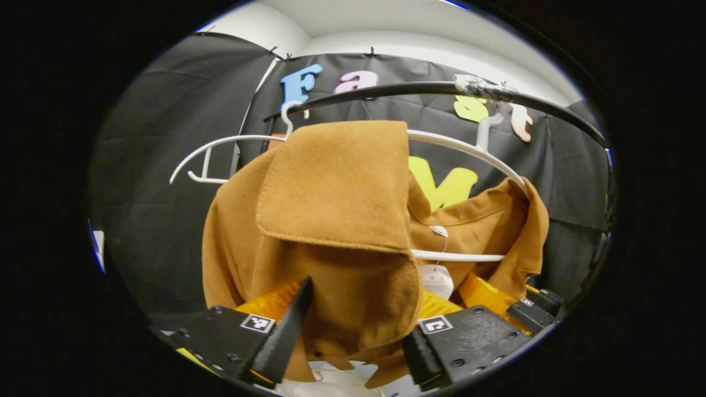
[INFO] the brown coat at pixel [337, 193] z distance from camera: 2.7 inches
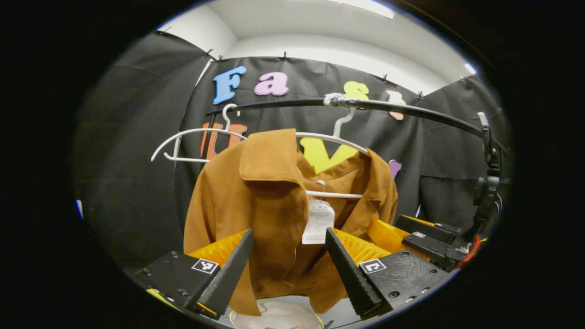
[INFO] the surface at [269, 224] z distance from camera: 6.6 inches
